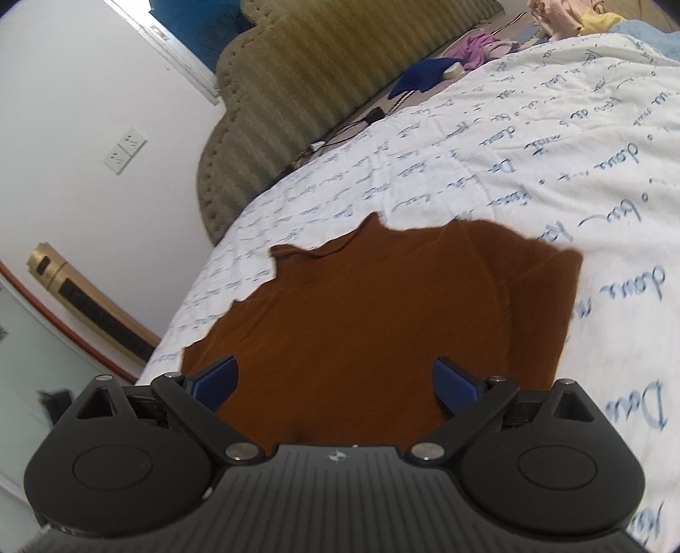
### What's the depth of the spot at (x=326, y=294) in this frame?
approximately 32.6 cm

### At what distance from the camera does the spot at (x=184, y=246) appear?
approximately 111.0 cm

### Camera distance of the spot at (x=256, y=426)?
approximately 25.1 cm

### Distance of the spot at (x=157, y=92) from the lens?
approximately 88.8 cm

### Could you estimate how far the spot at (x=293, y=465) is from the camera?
approximately 5.2 cm

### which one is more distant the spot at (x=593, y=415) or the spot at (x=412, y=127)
the spot at (x=412, y=127)

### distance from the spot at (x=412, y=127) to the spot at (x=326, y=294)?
approximately 31.8 cm

